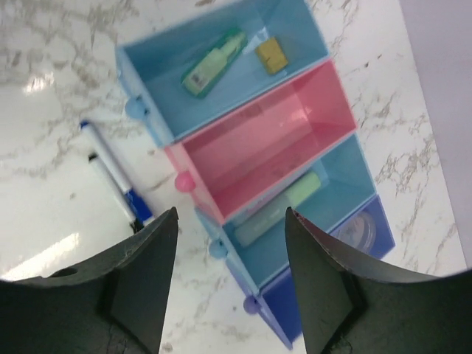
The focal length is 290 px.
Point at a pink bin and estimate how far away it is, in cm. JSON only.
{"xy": [228, 164], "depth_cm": 30.9}
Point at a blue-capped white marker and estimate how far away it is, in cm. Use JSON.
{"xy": [135, 200], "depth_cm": 26.9}
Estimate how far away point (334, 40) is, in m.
0.351
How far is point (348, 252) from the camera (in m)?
0.090
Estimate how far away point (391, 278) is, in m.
0.064
